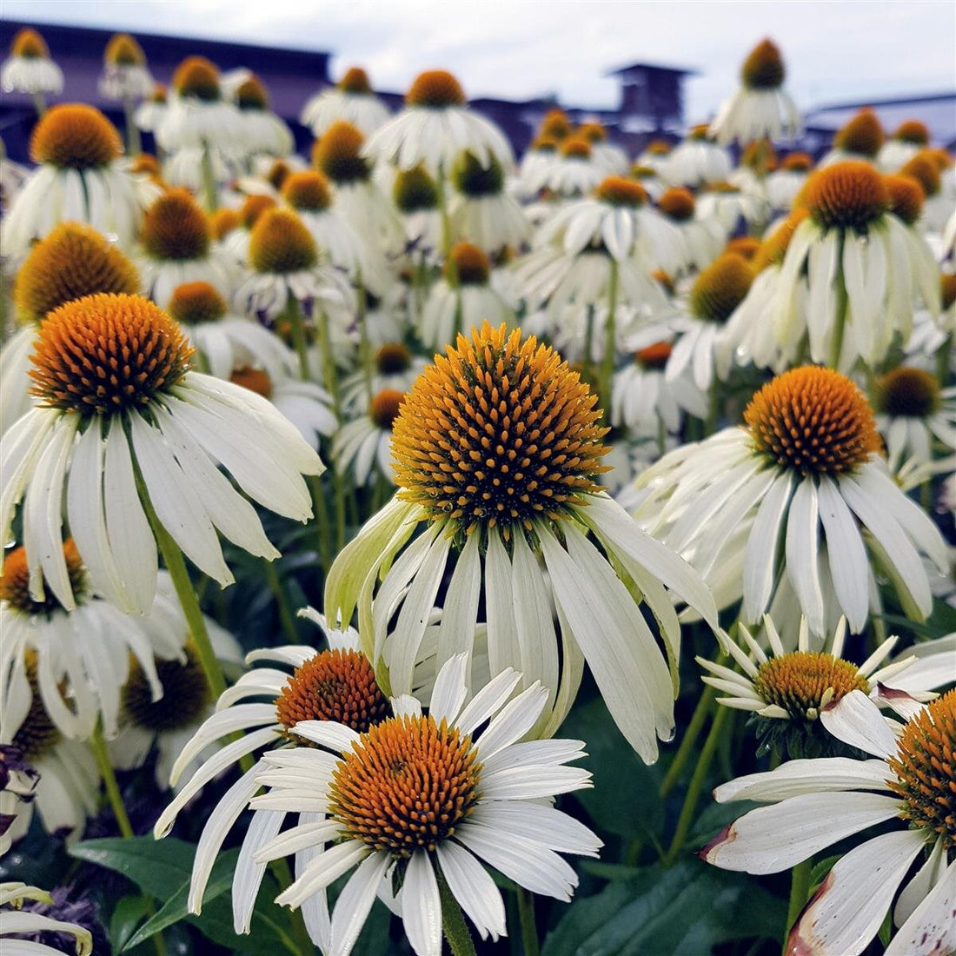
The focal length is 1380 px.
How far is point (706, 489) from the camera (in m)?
0.301
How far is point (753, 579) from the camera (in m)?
0.282
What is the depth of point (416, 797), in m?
0.213
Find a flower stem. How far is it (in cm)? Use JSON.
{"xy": [697, 785], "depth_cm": 28.6}
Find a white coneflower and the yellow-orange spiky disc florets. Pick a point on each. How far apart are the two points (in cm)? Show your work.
White coneflower: at (513, 527), depth ≈ 24.2 cm
Yellow-orange spiky disc florets: at (497, 434), depth ≈ 24.3 cm
Offset across the image ≈ 1.7 cm
Depth offset = 24.3 − 24.2 = 0.1 cm
Total distance = √(offset across the image² + depth offset²) = √(1.7² + 0.1²) = 1.7 cm
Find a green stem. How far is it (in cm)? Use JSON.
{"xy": [184, 592], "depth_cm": 26.8}
